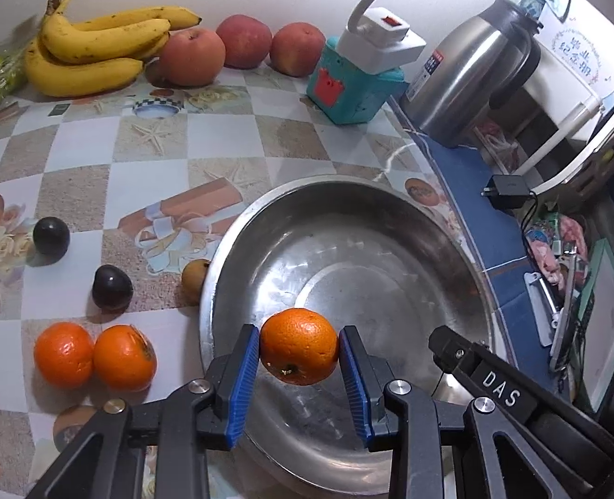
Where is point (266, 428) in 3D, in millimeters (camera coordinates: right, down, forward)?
(-22, 102, 140)

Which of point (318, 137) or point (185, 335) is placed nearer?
point (185, 335)

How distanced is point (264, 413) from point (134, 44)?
34.9cm

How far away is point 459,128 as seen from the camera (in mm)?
381

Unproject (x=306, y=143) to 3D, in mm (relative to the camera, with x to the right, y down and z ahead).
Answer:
(0, -106, 274)

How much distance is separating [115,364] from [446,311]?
0.840 feet

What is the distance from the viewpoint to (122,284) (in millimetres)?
142

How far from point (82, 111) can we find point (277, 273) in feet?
0.832

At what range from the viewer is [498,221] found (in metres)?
0.367

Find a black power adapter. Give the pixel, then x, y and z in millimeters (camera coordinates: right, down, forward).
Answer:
(507, 192), at (306, -89, 354)

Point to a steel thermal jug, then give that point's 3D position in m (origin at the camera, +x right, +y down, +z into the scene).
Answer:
(469, 72), at (0.235, -0.255, 0.307)

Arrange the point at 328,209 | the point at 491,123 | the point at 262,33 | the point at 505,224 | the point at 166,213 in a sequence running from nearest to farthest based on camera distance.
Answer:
the point at 166,213 → the point at 328,209 → the point at 262,33 → the point at 505,224 → the point at 491,123

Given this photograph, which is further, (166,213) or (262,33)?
(262,33)

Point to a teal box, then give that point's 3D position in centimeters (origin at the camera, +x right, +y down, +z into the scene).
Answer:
(351, 86), at (4.8, -17.1, 26.5)

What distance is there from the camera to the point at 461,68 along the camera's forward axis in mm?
310

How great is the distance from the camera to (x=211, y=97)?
0.261m

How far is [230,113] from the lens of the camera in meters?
0.258

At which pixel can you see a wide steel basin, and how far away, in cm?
(385, 226), 24.7 cm

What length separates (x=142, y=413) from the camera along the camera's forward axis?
0.062 meters

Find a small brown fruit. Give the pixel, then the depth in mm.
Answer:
(194,280), 156 mm

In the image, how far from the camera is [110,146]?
19.3 cm

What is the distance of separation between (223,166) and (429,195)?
23.0 cm
